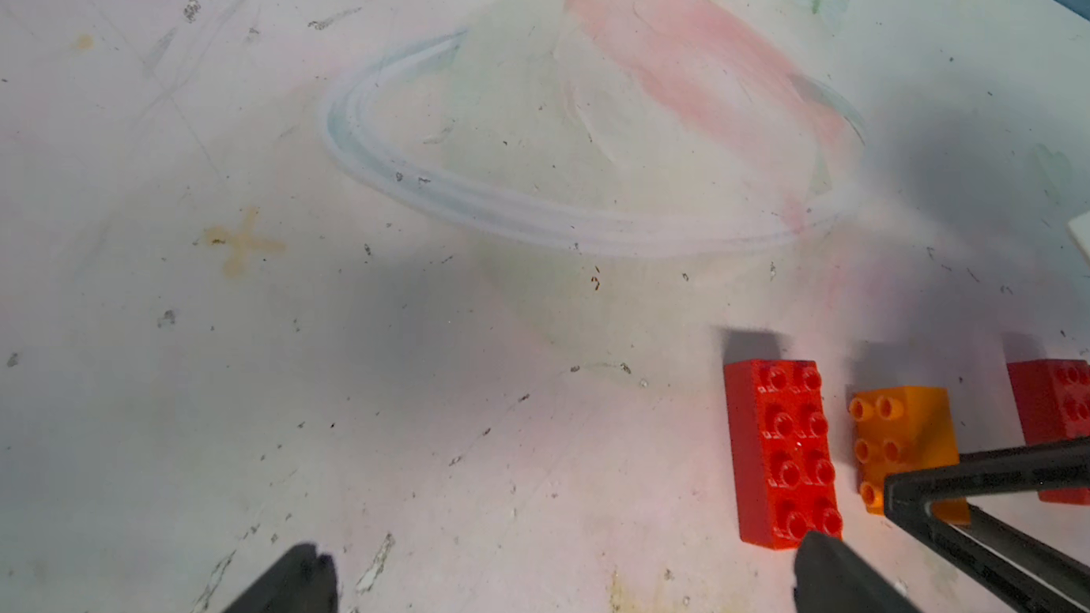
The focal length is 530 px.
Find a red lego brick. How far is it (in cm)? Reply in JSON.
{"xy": [778, 425], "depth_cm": 20.2}
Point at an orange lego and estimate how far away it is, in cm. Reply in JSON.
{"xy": [904, 428], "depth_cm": 20.9}
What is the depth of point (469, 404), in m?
0.185
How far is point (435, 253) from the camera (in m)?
0.195
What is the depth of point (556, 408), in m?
0.194
